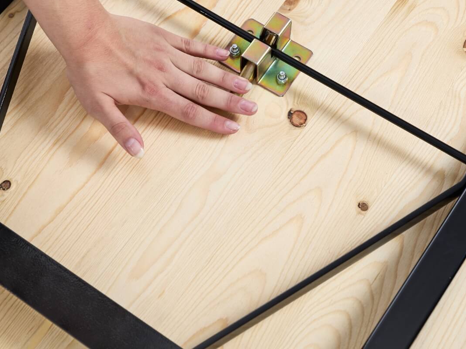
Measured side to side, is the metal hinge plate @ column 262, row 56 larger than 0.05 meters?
Yes.
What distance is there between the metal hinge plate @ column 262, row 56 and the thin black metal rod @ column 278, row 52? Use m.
0.016 meters.
